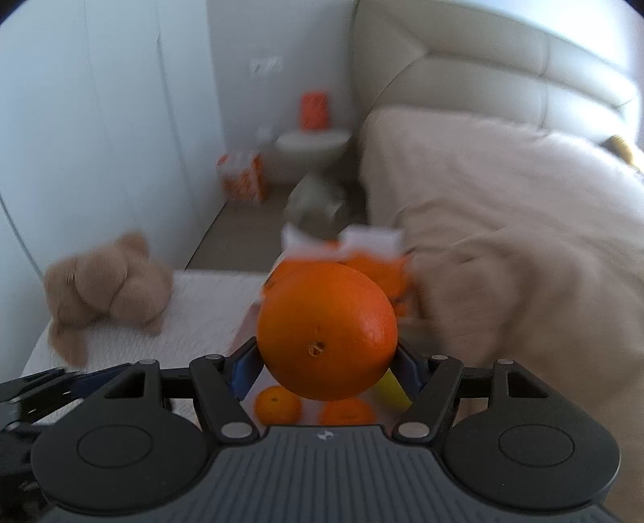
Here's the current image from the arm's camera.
Question: Am I right that the surface at (341, 179) is closer to the camera than the surface at (108, 224), or not? Return a boolean.
Answer: false

Question: Who is nearer to the camera, the surface at (230, 190) or the surface at (181, 189)? Reply in plain English.
Answer: Comparing the surface at (230, 190) with the surface at (181, 189), the nearer to the camera is the surface at (181, 189).

Question: Where along the depth axis is the surface at (355, 54), counting from the camera? Reply in plain English.
Answer: The surface at (355, 54) lies at roughly 103.3 centimetres from the camera.

Question: What distance is the surface at (386, 25) from the camera at? Reply in plain English.
Answer: The z-distance from the camera to the surface at (386, 25) is 90.9 centimetres.

Question: Measure the straight-line distance from the surface at (376, 62) to the surface at (386, 25). Reply in plain English.
Answer: The distance from the surface at (376, 62) to the surface at (386, 25) is 18.4 centimetres.

Question: Quick one: depth of the surface at (376, 62)? Reply in plain English.
Answer: From the viewpoint of this photo, the surface at (376, 62) is 101.3 centimetres away.

